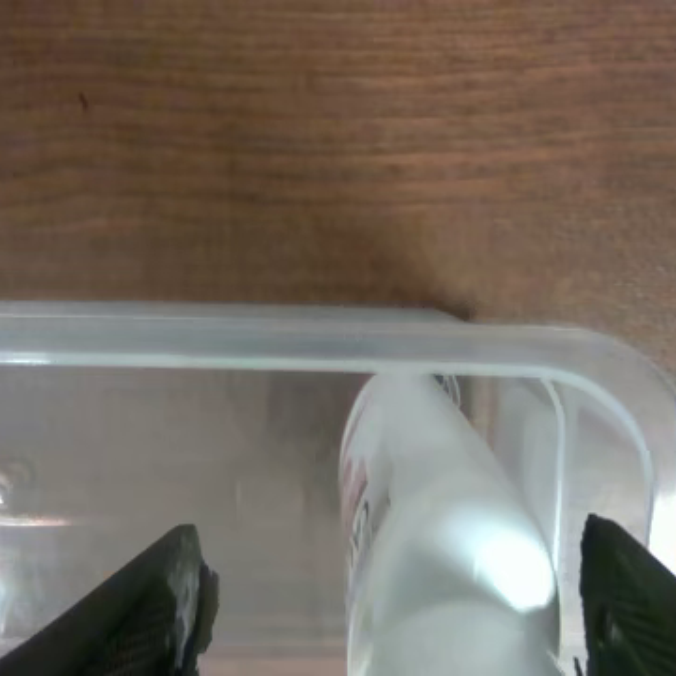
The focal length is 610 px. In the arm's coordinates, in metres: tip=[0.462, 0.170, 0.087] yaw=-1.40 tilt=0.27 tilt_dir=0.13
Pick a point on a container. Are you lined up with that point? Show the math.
Container: at (12, 432)
Spot straight below the gripper: (365, 412)
Offset right in the picture ≈ -0.110 m
Offset up in the picture ≈ -0.010 m
Picture right, in the arm's axes = (cos(yaw), sin(yaw)) = (cos(-1.40), sin(-1.40)) = (0.170, -0.985)
Picture up, in the arm's axes = (-sin(yaw), cos(yaw)) = (0.985, 0.170)
Move = offset right × picture right + offset up × picture up = -0.110 × (0.170, -0.985) + (-0.010) × (0.985, 0.170) = (-0.029, 0.107) m
Target = tip + move = (0.462, 0.170) + (-0.029, 0.107) = (0.433, 0.277) m
Distance to move = √((-0.029)² + 0.107²) = 0.111 m
Lined up (within 0.02 m)? 0.111 ≥ 0.02, so no
